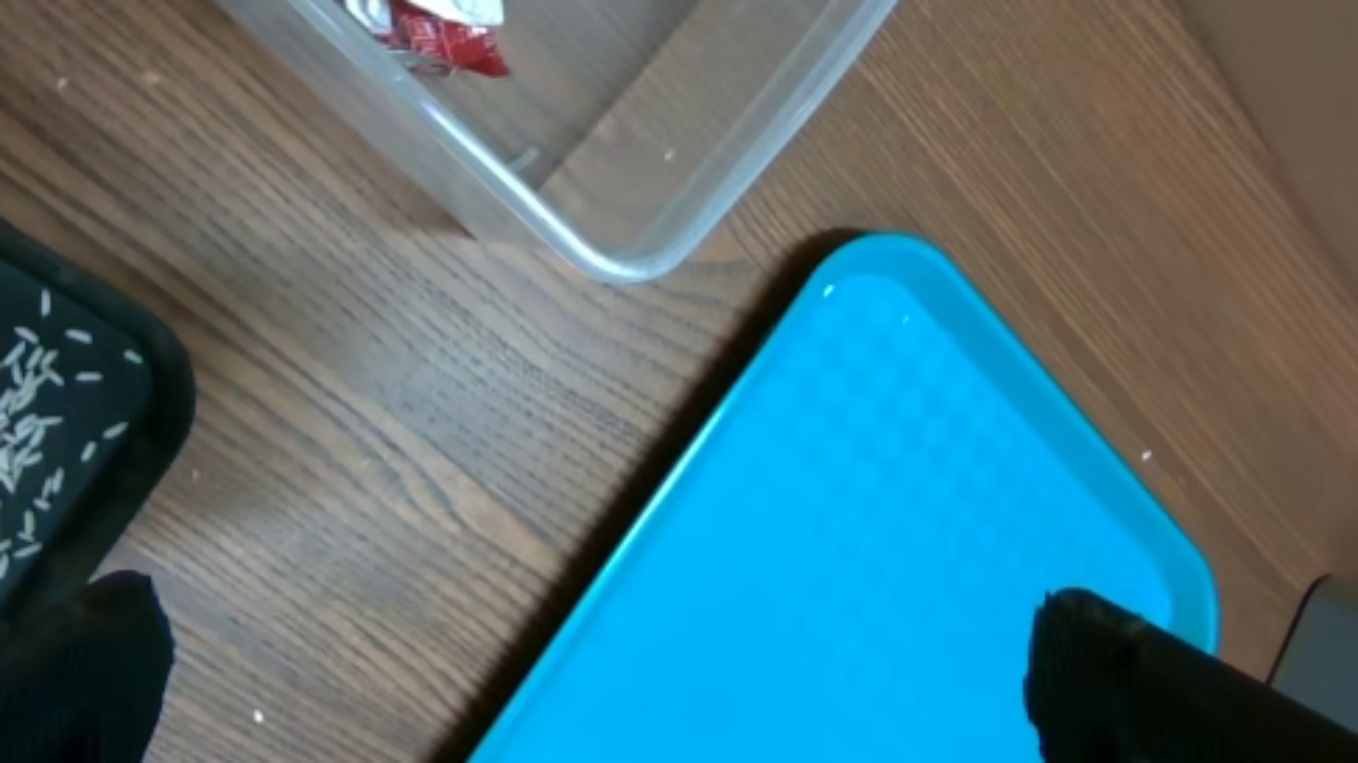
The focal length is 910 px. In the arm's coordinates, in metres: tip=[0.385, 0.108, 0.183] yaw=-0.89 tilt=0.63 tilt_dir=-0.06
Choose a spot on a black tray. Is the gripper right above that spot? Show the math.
Black tray: pixel (141, 395)
Where the gripper would land: (314, 408)
Error right in the image ≈ -0.045 m
Error up in the image ≈ 0.006 m
Image right, in the arm's axes = (cos(yaw), sin(yaw)) = (cos(-0.89), sin(-0.89)) = (0.629, -0.777)
Image up, in the arm's axes = (-sin(yaw), cos(yaw)) = (0.777, 0.629)
Move = error right × image right + error up × image up = -0.045 × (0.629, -0.777) + 0.006 × (0.777, 0.629) = (-0.024, 0.039) m
Goal = tip + move = (0.385, 0.108) + (-0.024, 0.039) = (0.361, 0.147) m
Distance to move = √((-0.024)² + 0.039²) = 0.046 m
Lined up (within 0.02 m)? 0.046 ≥ 0.02, so no
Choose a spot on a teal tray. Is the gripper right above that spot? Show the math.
Teal tray: pixel (780, 663)
Where the gripper would land: (314, 408)
Error right in the image ≈ 0.168 m
Error up in the image ≈ -0.104 m
Image right, in the arm's axes = (cos(yaw), sin(yaw)) = (cos(-0.89), sin(-0.89)) = (0.629, -0.777)
Image up, in the arm's axes = (-sin(yaw), cos(yaw)) = (0.777, 0.629)
Move = error right × image right + error up × image up = 0.168 × (0.629, -0.777) + (-0.104) × (0.777, 0.629) = (0.025, -0.196) m
Goal = tip + move = (0.385, 0.108) + (0.025, -0.196) = (0.410, -0.088) m
Distance to move = √(0.025² + (-0.196)²) = 0.198 m
Lined up (within 0.02 m)? 0.198 ≥ 0.02, so no
